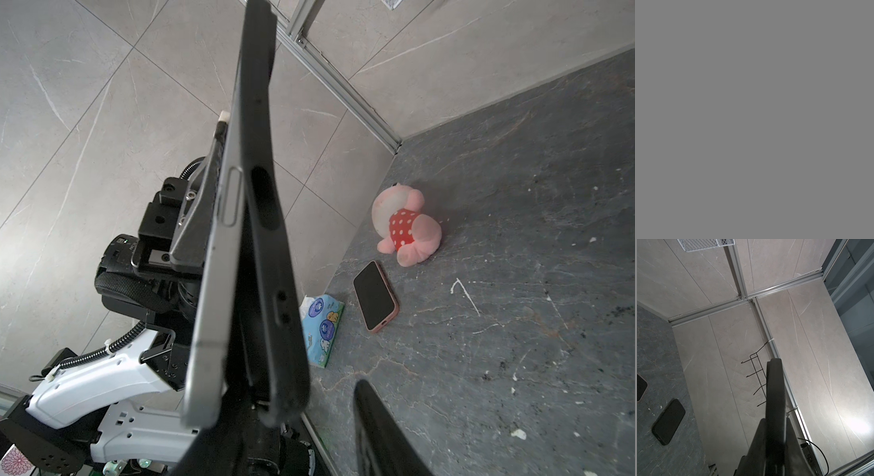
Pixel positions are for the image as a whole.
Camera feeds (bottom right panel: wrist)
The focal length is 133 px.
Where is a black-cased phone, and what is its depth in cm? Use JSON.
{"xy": [668, 421], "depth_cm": 45.9}
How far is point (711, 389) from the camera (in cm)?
72.0
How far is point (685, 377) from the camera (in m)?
0.720
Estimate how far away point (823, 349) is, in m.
0.791
